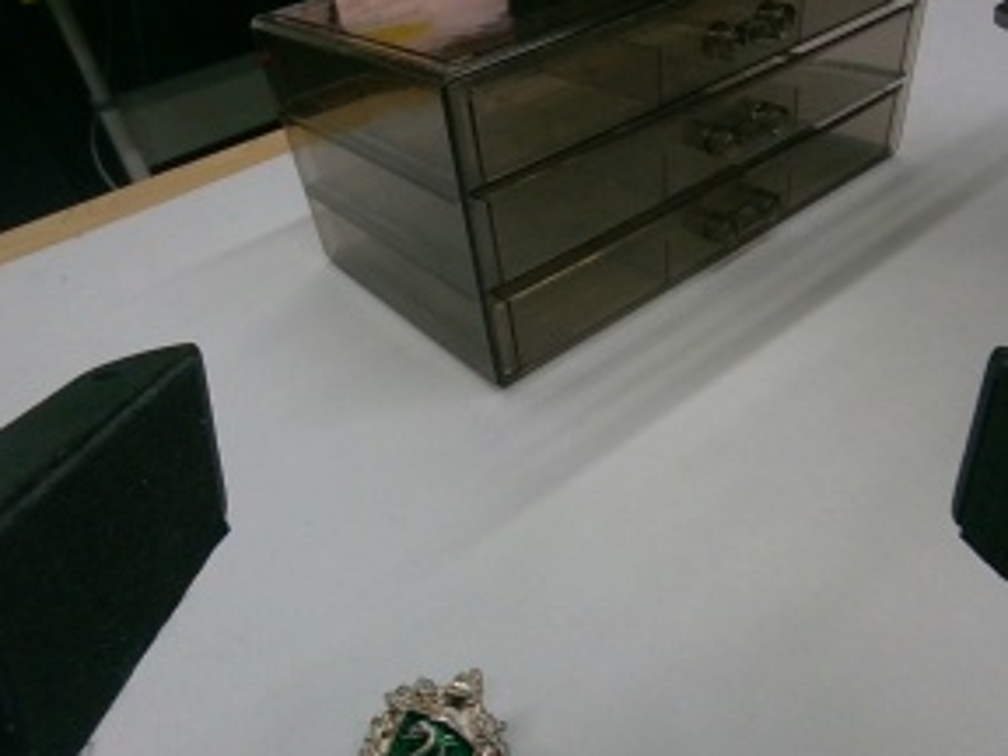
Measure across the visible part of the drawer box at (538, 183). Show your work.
Real size ≈ 22.8 cm
Edges: (306, 183), (838, 183)
Apparent size = 838 - 306 = 532 px
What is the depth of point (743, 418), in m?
0.24
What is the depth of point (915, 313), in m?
0.27
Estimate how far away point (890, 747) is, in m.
0.16
